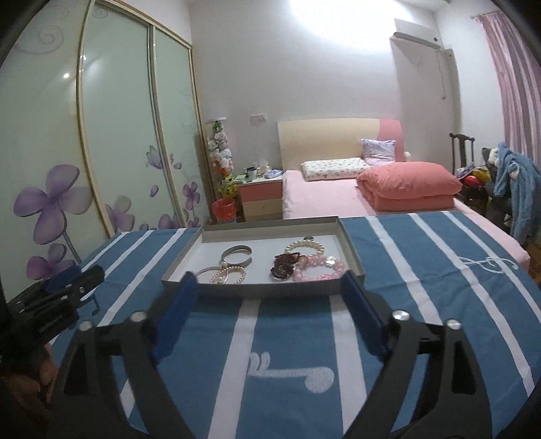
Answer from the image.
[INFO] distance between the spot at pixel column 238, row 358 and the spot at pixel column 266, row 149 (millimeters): 2237
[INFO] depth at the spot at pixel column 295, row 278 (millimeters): 317
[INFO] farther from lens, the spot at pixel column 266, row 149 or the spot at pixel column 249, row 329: spot at pixel column 266, row 149
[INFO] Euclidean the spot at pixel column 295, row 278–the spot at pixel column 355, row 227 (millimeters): 220
